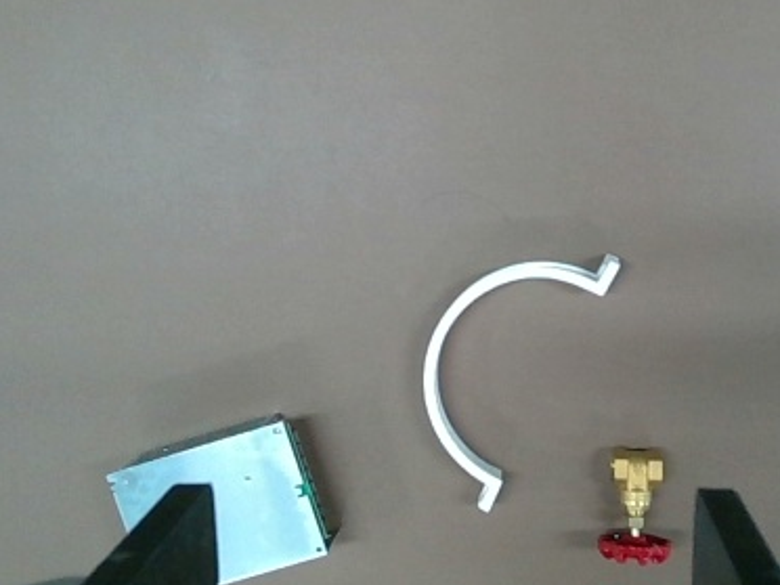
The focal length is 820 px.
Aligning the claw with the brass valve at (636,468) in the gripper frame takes 100 mm to the right and 142 mm down.
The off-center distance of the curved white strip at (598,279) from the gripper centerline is 73 mm to the right.
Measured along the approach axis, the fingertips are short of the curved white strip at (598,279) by 395 mm.
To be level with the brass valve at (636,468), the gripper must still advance 388 mm.
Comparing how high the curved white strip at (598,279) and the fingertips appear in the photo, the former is higher.
